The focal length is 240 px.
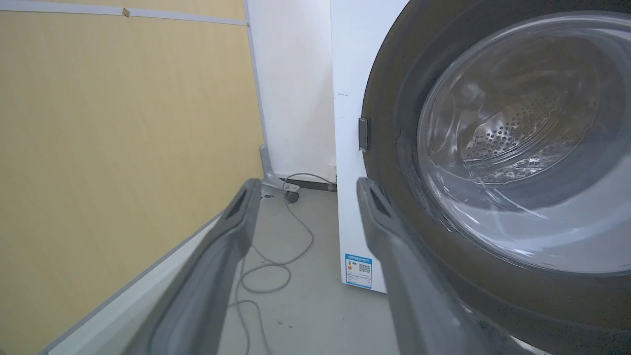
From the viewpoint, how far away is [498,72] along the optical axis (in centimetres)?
36.9

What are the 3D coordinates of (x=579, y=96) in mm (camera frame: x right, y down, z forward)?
(419, -117, 355)

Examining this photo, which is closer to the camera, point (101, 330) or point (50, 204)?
point (50, 204)

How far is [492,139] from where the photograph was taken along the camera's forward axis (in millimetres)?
429

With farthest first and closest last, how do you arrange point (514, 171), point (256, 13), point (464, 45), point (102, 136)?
point (256, 13) > point (102, 136) > point (514, 171) > point (464, 45)

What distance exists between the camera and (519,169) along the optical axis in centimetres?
43.0

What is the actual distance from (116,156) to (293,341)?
0.65 meters

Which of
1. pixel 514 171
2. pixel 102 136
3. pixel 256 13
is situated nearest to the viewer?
pixel 514 171

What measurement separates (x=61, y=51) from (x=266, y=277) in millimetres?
758

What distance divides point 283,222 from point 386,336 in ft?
1.90

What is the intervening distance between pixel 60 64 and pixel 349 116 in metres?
0.61

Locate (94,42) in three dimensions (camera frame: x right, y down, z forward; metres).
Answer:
(-0.499, -0.295, 0.528)

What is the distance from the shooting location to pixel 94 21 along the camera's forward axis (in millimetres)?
519

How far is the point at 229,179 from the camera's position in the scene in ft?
3.30

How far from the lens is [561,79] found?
351 mm

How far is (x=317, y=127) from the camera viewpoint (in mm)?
1072

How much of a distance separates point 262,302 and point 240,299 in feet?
0.23

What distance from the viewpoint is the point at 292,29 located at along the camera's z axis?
3.047 feet

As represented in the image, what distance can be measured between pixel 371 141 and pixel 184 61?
0.66 metres

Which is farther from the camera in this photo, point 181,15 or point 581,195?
point 181,15

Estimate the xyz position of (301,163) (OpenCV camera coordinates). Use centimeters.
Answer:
(-5.8, -3.6, 118.8)

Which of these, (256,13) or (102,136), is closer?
(102,136)

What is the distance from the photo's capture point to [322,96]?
3.290ft
